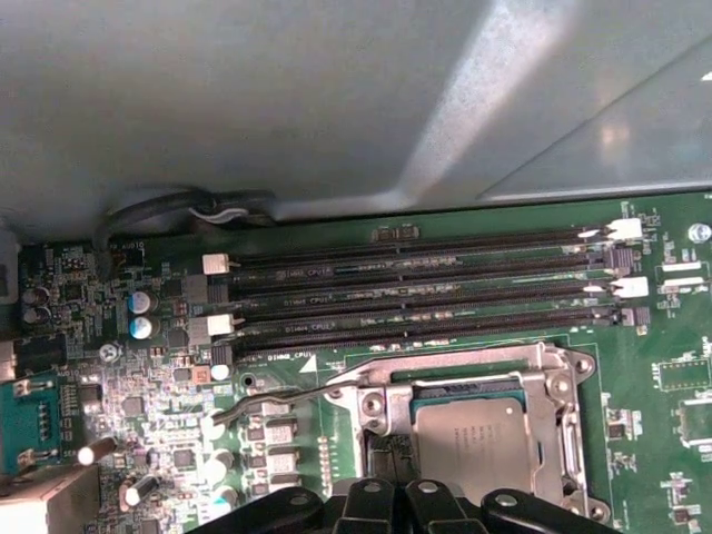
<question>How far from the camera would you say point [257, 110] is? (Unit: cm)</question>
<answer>From the lens, point [257, 110] is about 7.8 cm away.</answer>
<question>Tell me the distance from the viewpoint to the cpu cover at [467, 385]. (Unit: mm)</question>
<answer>Relative to the camera, the cpu cover at [467, 385] sits at a depth of 162 mm.</answer>
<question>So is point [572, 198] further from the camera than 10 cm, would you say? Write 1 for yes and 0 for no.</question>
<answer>1</answer>
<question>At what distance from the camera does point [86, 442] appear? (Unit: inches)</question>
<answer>The depth of point [86, 442] is 6.3 in.</answer>
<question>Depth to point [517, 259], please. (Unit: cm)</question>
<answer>In camera coordinates, point [517, 259] has a depth of 16.5 cm.</answer>
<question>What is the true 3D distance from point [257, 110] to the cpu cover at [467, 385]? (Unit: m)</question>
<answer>The straight-line distance between point [257, 110] and the cpu cover at [467, 385] is 0.124 m.</answer>
